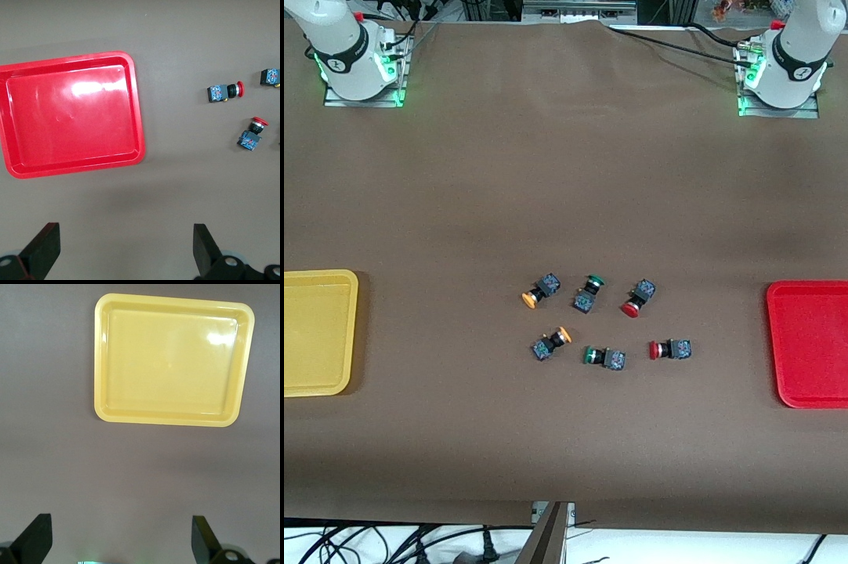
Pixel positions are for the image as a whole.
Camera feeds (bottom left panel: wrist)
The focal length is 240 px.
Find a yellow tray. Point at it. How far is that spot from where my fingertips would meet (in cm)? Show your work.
Where the fingertips would meet: at (123, 519), depth ≈ 16.4 cm
Yellow tray: at (172, 361), depth ≈ 54.1 cm
Forward = object depth − fingertip depth = 54.1 − 16.4 = 37.7 cm
Right of the fingertips ≈ 8.6 cm
Down from the fingertips ≈ -22.1 cm
Total distance = √(forward² + right² + down²) = √(37.7² + 8.6² + (-22.1)²) = 44.5 cm
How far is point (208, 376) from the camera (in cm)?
55.4
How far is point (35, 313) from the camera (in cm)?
50.2
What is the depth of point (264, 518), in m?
0.669
